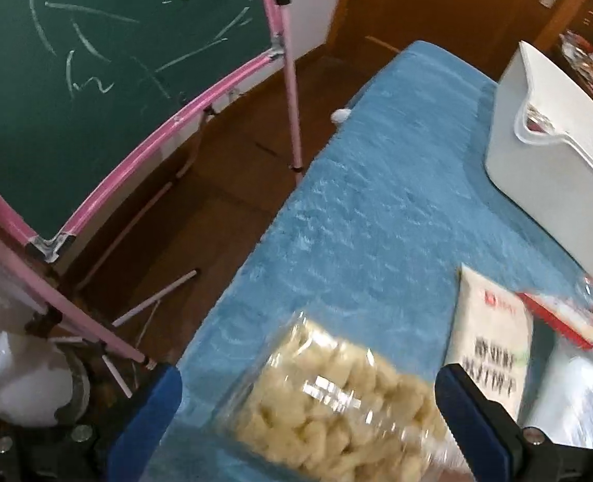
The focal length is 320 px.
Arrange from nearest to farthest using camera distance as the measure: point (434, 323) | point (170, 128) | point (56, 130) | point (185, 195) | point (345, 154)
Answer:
point (434, 323) → point (345, 154) → point (56, 130) → point (170, 128) → point (185, 195)

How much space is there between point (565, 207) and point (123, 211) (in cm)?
96.5

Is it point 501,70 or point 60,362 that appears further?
point 501,70

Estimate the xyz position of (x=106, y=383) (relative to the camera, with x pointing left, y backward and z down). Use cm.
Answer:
(48.9, -65.0, 34.6)

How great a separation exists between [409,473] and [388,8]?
1.610 m

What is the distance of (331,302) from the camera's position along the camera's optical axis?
0.526 ft

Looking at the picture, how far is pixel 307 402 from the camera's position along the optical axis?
0.351ft

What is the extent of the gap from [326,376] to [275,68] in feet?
4.347

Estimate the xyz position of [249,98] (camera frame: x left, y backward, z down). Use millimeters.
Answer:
(179, -1144, -554)

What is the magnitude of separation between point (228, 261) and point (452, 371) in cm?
83.6

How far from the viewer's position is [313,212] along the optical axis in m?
0.184

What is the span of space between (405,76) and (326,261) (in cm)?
23.4

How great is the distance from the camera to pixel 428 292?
0.172 m

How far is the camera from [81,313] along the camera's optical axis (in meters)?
0.355

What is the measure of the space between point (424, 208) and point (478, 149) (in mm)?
114

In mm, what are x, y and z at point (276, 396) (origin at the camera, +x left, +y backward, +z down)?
(8, -108, 57)

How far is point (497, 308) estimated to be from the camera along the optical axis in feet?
0.524

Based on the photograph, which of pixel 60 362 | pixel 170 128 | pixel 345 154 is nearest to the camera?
pixel 345 154

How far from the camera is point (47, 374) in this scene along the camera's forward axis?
46.9 centimetres

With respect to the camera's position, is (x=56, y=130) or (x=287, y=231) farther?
(x=56, y=130)

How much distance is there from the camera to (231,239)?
923 millimetres

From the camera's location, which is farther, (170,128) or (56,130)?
(170,128)

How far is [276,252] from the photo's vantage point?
0.168 meters
